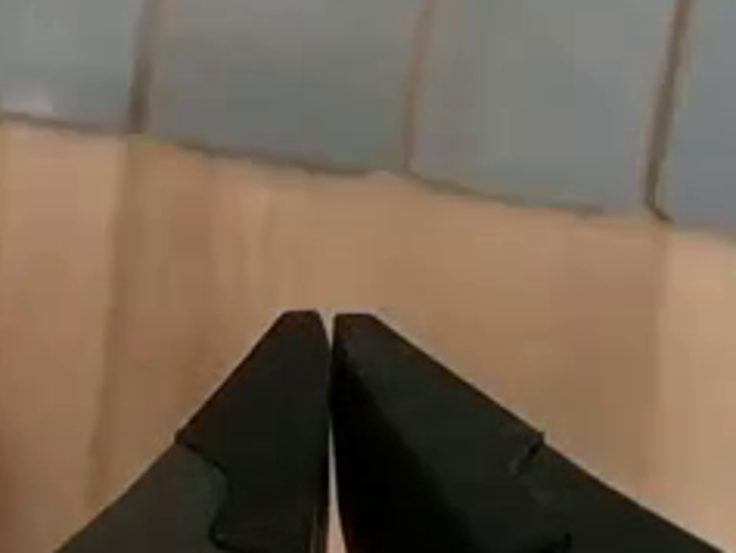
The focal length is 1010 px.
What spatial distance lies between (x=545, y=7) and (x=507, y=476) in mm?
76

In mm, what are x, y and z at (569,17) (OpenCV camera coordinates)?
(25, -33, 131)

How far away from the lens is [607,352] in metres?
0.14

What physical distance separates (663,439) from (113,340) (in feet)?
0.24

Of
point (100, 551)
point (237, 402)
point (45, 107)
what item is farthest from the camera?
point (45, 107)

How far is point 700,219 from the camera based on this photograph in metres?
0.14

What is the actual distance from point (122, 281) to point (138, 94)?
2.4cm

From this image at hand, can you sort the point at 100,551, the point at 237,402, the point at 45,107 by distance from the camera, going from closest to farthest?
the point at 100,551
the point at 237,402
the point at 45,107

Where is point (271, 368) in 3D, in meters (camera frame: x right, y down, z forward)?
(-0.009, 0.008, 0.089)

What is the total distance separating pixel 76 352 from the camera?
4.91 inches

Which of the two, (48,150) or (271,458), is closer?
(271,458)

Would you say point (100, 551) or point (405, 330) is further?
point (405, 330)

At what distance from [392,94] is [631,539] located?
0.07 m

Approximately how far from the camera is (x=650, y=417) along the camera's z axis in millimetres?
139

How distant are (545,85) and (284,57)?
0.03 meters

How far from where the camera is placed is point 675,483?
0.14 metres

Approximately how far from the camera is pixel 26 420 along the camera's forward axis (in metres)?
0.12

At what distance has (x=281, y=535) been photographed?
6.2 centimetres

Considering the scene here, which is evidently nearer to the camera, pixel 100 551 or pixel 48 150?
pixel 100 551

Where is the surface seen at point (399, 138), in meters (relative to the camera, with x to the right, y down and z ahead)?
(0.004, -0.018, 0.129)

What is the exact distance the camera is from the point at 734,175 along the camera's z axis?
0.450 ft

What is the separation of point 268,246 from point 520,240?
0.106ft

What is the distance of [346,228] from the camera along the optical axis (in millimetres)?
129
